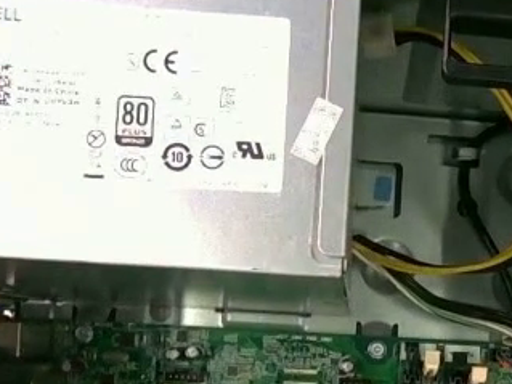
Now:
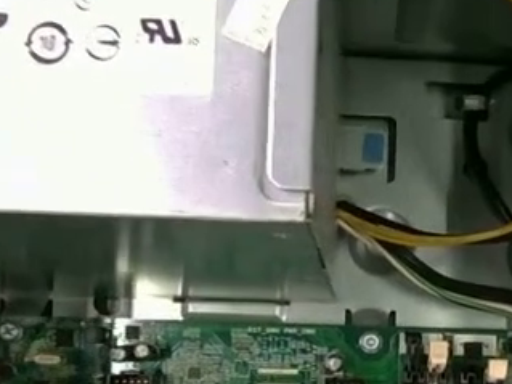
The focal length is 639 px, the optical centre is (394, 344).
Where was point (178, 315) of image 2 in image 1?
[219, 323]
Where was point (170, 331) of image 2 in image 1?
[213, 336]
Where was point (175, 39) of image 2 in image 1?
[259, 155]
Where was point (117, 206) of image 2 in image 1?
[212, 264]
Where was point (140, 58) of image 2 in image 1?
[235, 168]
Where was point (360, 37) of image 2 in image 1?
[374, 100]
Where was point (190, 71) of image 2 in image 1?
[268, 176]
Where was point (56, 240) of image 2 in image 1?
[162, 277]
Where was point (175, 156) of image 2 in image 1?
[257, 232]
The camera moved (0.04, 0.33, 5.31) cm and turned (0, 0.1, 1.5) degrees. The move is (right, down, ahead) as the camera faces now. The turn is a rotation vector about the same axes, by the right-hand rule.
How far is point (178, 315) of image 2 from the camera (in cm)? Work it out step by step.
Match in image 1: (219, 323)
Lens distortion: small
With the camera's turn undone = (219, 323) rotated by (0, -0.1, -1.5) degrees = (217, 328)
Parallax in x = 217 − 178 = 39 px
Pixels from centre = 217 − 394 = -177 px
Depth = (focal length × move right − pixels from centre × move ahead) ÷ parallax = (639 × 0.04 − (-177) × 5.31) ÷ 39 = (25.56 − (-939.87)) ÷ 39 = 965.43 ÷ 39 = 24.8 cm
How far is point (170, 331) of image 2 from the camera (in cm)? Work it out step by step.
Match in image 1: (213, 336)
Lens distortion: small
With the camera's turn undone = (213, 336) rotated by (0, -0.1, -1.5) degrees = (212, 341)
Parallax in x = 212 − 170 = 42 px
Pixels from centre = 212 − 394 = -182 px
Depth = (focal length × move right − pixels from centre × move ahead) ÷ parallax = (639 × 0.04 − (-182) × 5.31) ÷ 42 = (25.56 − (-966.42)) ÷ 42 = 991.98 ÷ 42 = 23.6 cm
